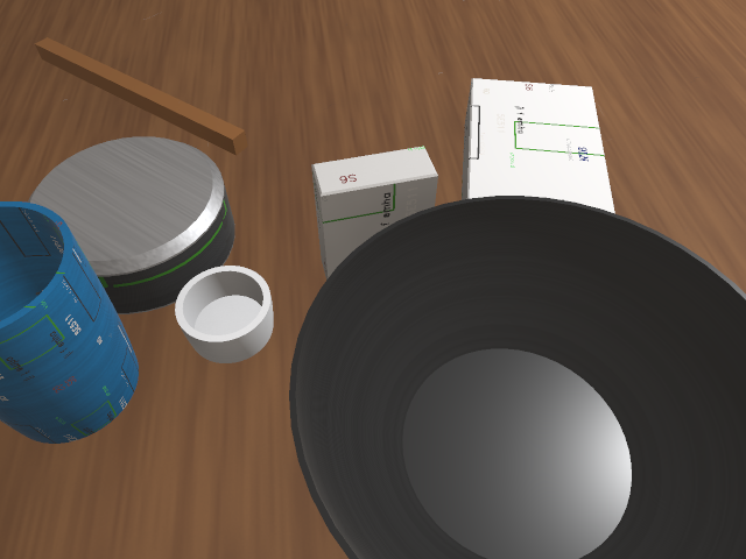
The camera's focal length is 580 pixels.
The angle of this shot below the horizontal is 52 deg.
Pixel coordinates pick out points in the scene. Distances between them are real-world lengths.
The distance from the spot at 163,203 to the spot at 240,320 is 2.4 inches.
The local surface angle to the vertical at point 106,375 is 3 deg.
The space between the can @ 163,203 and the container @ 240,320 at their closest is 0.2 inches.
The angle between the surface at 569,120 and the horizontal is 0 deg.
